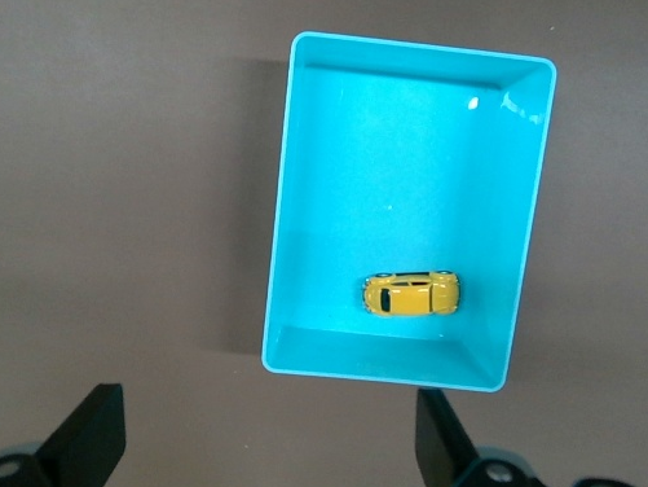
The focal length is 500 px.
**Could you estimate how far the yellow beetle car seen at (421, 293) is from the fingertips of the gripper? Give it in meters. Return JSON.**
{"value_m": 0.404}

